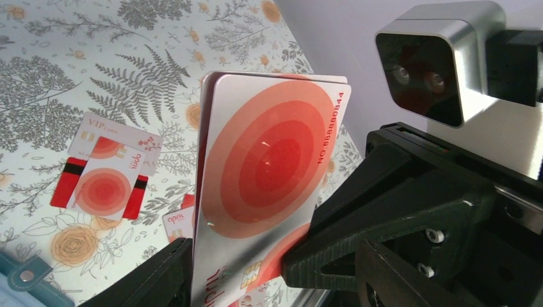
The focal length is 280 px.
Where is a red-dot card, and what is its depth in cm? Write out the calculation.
Location: (102, 191)
Opposite edges: (92, 214), (121, 144)
Apparent size = sqrt((121 - 92)^2 + (214 - 144)^2) = 76 px
Real size: about 8.5 cm
Depth = focal length * real size / apparent size = 280 * 8.5 / 76 = 31.3 cm
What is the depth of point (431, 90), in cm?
11.2
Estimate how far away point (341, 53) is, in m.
0.592
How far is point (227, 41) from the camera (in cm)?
46.6
